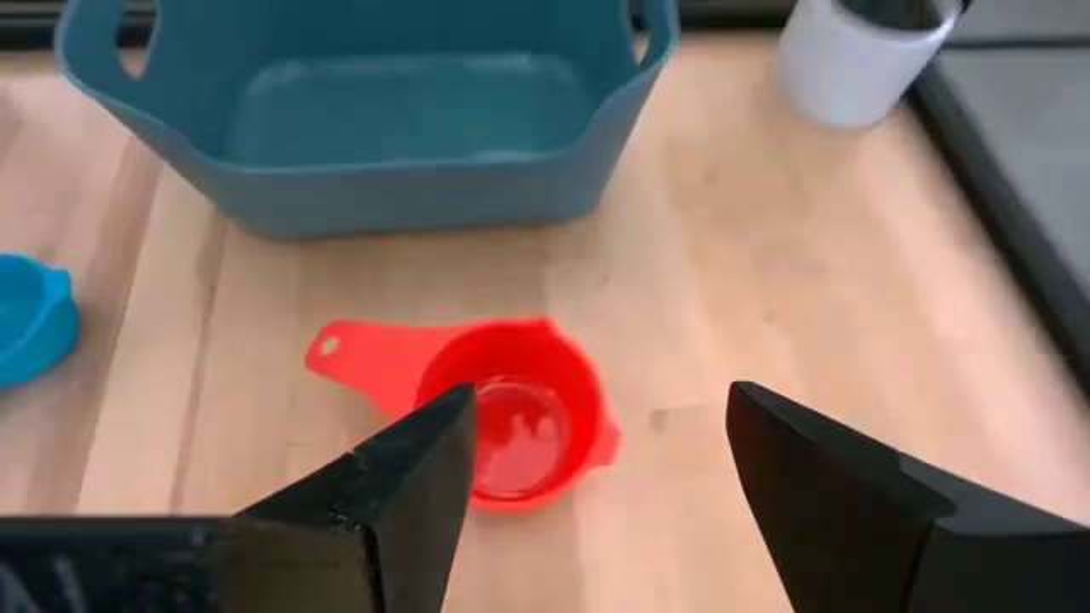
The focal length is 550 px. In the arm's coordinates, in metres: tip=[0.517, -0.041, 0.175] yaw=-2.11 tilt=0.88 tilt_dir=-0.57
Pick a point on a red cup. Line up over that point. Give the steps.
Red cup: at (547, 431)
Going straight down, the gripper lands at: (555, 535)
Error right in the picture ≈ -0.003 m
Error up in the picture ≈ 0.048 m
Picture right, in the arm's axes = (cos(yaw), sin(yaw)) = (cos(-2.11), sin(-2.11)) = (-0.513, -0.858)
Picture up, in the arm's axes = (-sin(yaw), cos(yaw)) = (0.858, -0.513)
Move = error right * picture right + error up * picture up = -0.003 * (-0.513, -0.858) + 0.048 * (0.858, -0.513) = (0.043, -0.022) m
New position = tip + move = (0.517, -0.041) + (0.043, -0.022) = (0.560, -0.063) m
Length of the move = sqrt(0.043^2 + (-0.022)^2) = 0.048 m
Already lined up (within 0.02 m)? 0.048 >= 0.02, so no
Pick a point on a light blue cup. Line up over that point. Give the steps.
Light blue cup: at (40, 317)
Going straight down, the gripper lands at: (555, 535)
Error right in the picture ≈ -0.245 m
Error up in the picture ≈ 0.089 m
Picture right, in the arm's axes = (cos(yaw), sin(yaw)) = (cos(-2.11), sin(-2.11)) = (-0.513, -0.858)
Picture up, in the arm's axes = (-sin(yaw), cos(yaw)) = (0.858, -0.513)
Move = error right * picture right + error up * picture up = -0.245 * (-0.513, -0.858) + 0.089 * (0.858, -0.513) = (0.202, 0.165) m
New position = tip + move = (0.517, -0.041) + (0.202, 0.165) = (0.719, 0.124) m
Length of the move = sqrt(0.202^2 + 0.165^2) = 0.261 m
Already lined up (within 0.02 m)? 0.261 >= 0.02, so no
